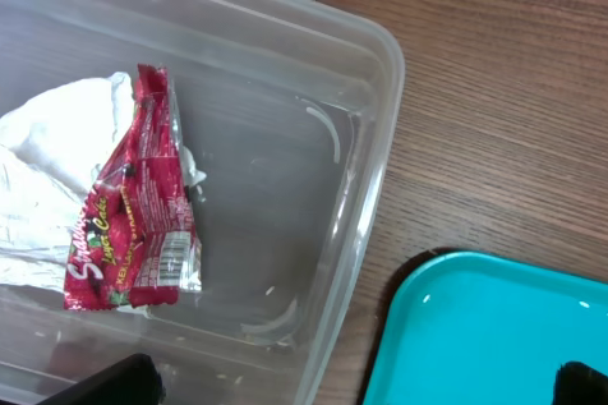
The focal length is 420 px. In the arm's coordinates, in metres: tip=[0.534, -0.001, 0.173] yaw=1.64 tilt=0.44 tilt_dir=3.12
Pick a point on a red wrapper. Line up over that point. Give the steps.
Red wrapper: at (133, 263)
Where the gripper would land: (347, 312)
Offset right in the image ≈ -0.117 m
Offset up in the image ≈ 0.012 m
Image right, in the arm's axes = (cos(yaw), sin(yaw)) = (cos(1.64), sin(1.64)) = (-0.069, 0.998)
Image up, in the arm's axes = (-sin(yaw), cos(yaw)) = (-0.998, -0.069)
Move = offset right × image right + offset up × image up = -0.117 × (-0.069, 0.998) + 0.012 × (-0.998, -0.069) = (-0.004, -0.118) m
New position = tip + move = (0.534, -0.001) + (-0.004, -0.118) = (0.530, -0.119) m
Distance to move = √((-0.004)² + (-0.118)²) = 0.118 m
Lined up to begin with (within 0.02 m)? 0.118 ≥ 0.02, so no
